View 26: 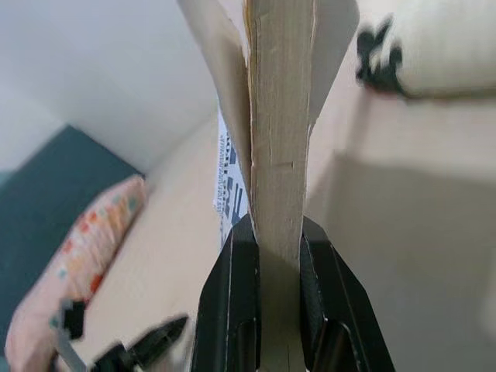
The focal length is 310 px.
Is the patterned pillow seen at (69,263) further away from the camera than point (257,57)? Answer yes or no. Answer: Yes
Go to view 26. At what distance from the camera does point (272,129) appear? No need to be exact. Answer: Roughly 7 cm
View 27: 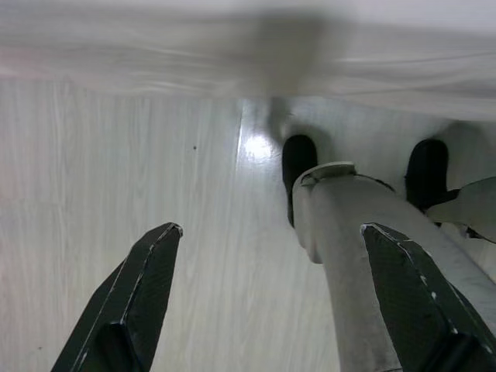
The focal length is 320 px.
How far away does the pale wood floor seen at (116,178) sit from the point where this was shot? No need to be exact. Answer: Roughly 67 cm
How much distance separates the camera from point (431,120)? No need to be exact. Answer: Roughly 60 cm
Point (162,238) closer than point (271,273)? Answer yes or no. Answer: Yes
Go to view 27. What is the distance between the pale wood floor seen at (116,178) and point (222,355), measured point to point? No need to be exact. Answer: Roughly 49 cm
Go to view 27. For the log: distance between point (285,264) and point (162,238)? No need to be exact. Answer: Roughly 63 cm
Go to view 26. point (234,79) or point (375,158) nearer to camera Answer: Point (234,79)
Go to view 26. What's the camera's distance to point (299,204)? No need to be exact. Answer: Roughly 7 cm
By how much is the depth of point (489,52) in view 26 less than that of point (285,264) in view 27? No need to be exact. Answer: 49 cm
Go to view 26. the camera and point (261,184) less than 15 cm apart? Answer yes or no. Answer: Yes
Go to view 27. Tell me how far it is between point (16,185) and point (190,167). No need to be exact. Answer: Roughly 39 cm
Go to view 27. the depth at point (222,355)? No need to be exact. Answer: Roughly 75 cm
